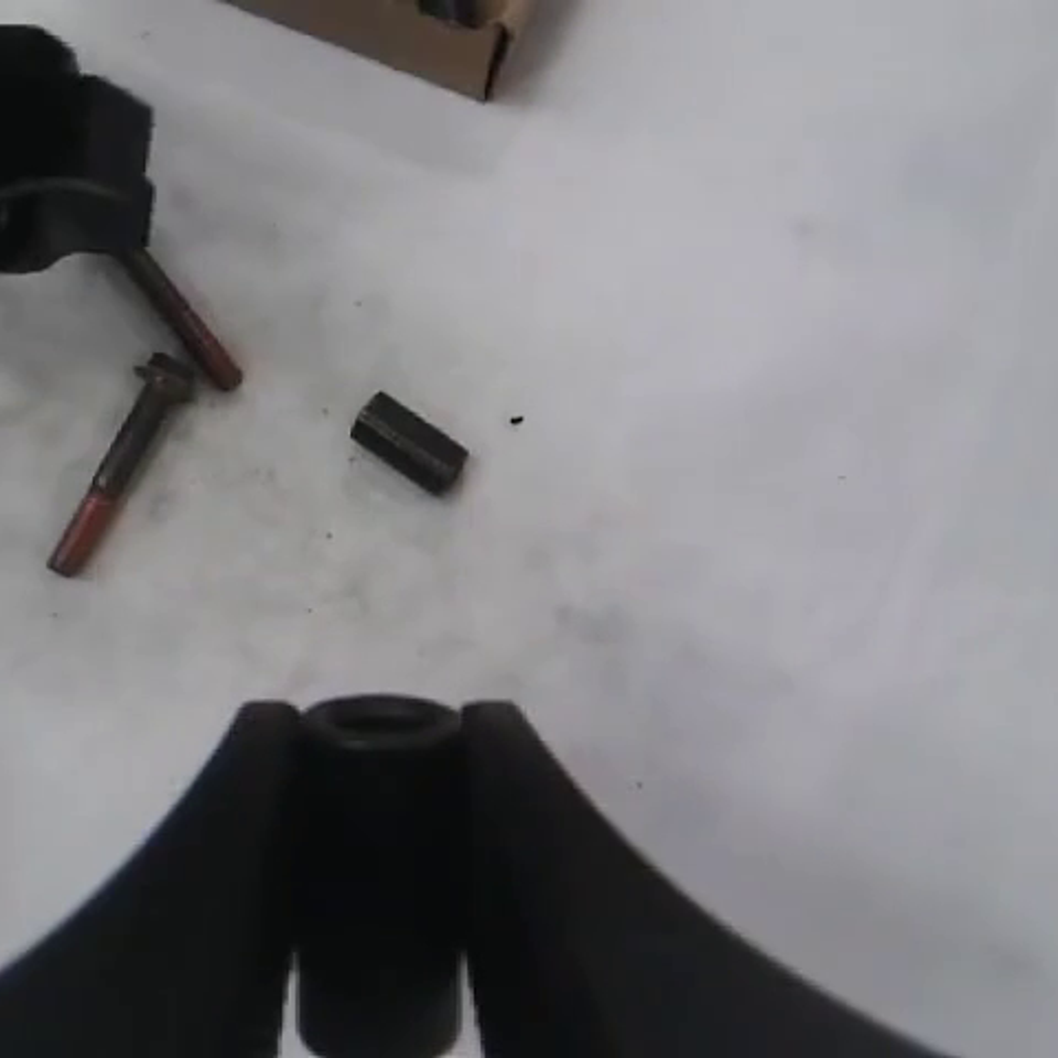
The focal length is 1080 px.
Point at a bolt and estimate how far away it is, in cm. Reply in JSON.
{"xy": [166, 375], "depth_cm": 32.8}
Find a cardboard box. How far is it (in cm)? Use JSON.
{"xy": [455, 56], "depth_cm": 34.7}
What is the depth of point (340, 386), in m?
0.343
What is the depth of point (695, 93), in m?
0.367
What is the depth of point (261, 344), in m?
0.346
